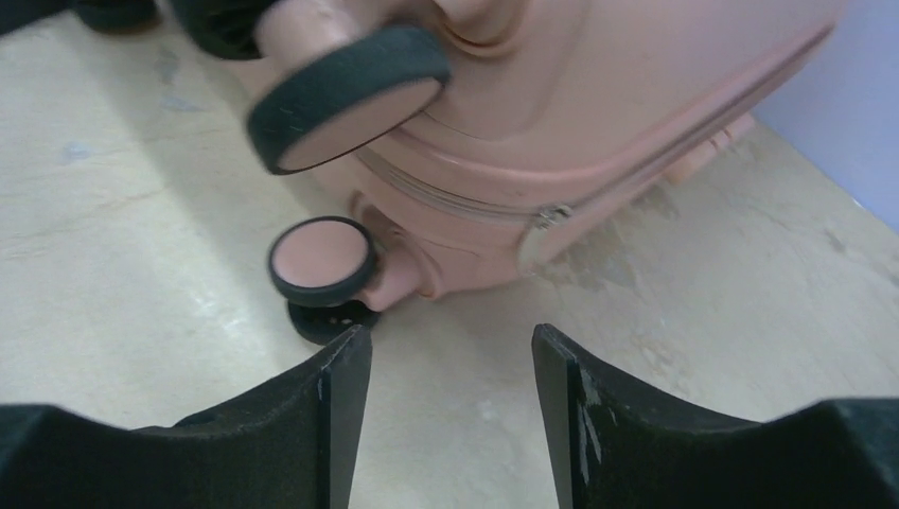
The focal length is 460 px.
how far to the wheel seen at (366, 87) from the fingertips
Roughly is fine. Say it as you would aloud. Eight centimetres
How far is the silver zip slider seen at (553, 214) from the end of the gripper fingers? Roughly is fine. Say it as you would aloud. Eight centimetres
